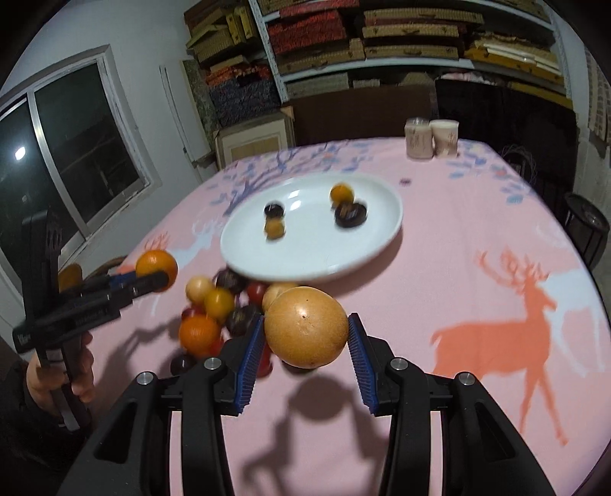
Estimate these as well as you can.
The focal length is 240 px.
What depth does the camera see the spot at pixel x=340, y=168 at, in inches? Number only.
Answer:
19.8
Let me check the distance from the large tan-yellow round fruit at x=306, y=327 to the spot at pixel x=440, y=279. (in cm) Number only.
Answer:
18.7
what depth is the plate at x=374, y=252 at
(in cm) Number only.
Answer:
23.1
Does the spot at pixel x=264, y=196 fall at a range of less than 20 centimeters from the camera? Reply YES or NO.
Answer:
NO
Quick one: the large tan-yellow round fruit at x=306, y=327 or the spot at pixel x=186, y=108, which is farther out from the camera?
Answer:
spot at pixel x=186, y=108
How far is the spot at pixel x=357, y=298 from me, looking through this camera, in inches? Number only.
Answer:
9.4
